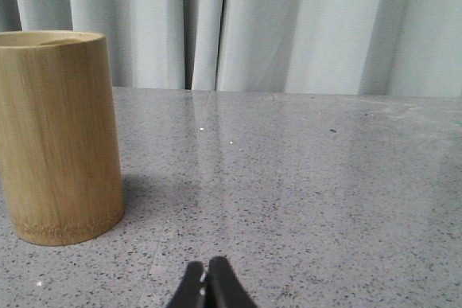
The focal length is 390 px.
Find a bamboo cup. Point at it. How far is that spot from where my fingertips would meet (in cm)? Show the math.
Where the fingertips would meet: at (215, 289), depth: about 11.7 cm
Bamboo cup: at (44, 79), depth: about 21.5 cm
Forward = object depth - fingertip depth = 21.5 - 11.7 = 9.8 cm
Right of the fingertips: about -9.1 cm
Down from the fingertips: about -8.7 cm
Straight-line distance = sqrt(forward^2 + right^2 + down^2) = sqrt(9.8^2 + (-9.1)^2 + (-8.7)^2) = 16.0 cm
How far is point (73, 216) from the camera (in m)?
0.26
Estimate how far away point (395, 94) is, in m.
0.68
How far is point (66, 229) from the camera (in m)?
0.26
